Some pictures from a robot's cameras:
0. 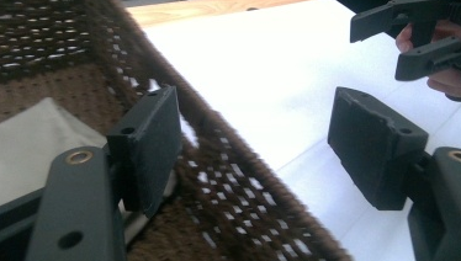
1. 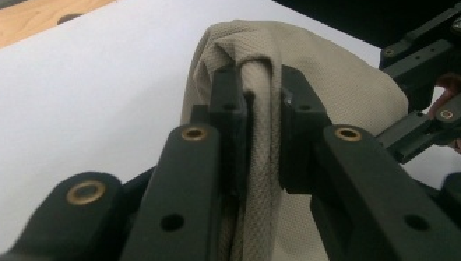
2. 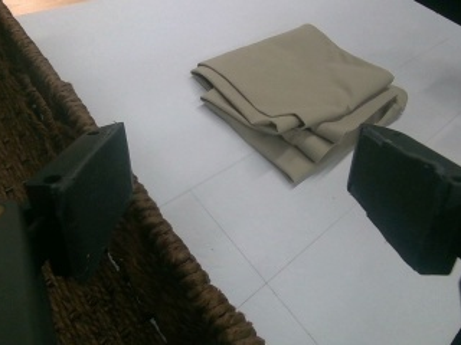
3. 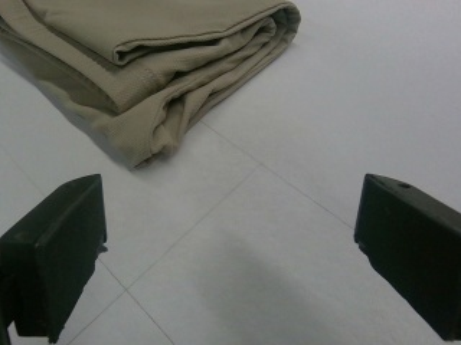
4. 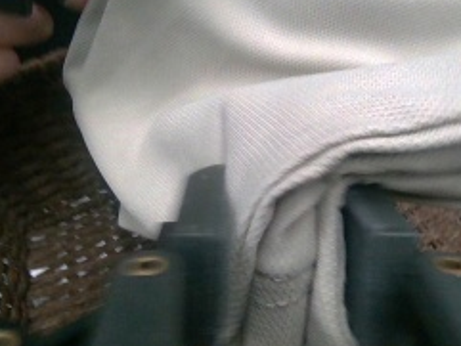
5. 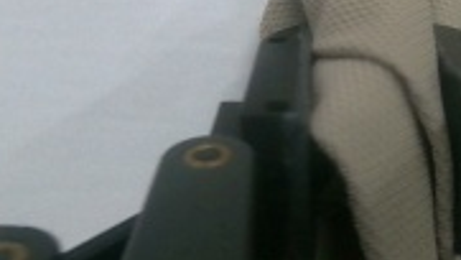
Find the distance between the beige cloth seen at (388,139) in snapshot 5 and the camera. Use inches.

3.3 inches

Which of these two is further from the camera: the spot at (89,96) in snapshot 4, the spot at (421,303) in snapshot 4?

the spot at (89,96) in snapshot 4

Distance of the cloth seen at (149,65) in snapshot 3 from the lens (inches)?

6.3 inches

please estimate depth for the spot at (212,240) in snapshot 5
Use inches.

2.4 inches

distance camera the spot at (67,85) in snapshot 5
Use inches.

4.4 inches

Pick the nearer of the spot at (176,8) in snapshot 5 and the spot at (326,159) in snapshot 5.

the spot at (326,159) in snapshot 5

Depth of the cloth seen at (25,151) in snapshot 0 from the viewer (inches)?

8.5 inches

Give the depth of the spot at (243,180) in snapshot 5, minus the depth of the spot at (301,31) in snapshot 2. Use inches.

-11.8 inches

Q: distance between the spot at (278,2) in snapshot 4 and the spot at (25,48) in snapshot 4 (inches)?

5.7 inches

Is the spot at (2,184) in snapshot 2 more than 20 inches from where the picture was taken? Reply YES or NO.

NO

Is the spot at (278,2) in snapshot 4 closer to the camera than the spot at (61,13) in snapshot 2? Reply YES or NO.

YES

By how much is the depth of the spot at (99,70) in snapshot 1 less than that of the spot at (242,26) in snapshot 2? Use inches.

3.6 inches

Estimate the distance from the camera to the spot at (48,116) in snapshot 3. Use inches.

7.1 inches

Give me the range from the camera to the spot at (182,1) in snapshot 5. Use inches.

4.7 inches

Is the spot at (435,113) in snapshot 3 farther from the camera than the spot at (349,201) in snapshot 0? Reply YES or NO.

NO

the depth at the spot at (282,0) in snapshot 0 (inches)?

26.1 inches

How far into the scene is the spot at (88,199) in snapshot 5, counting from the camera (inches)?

4.1 inches

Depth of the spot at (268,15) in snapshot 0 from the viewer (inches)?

21.4 inches

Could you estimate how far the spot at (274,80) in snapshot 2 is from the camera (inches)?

12.7 inches

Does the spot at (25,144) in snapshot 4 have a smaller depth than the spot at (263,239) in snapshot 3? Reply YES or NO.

NO

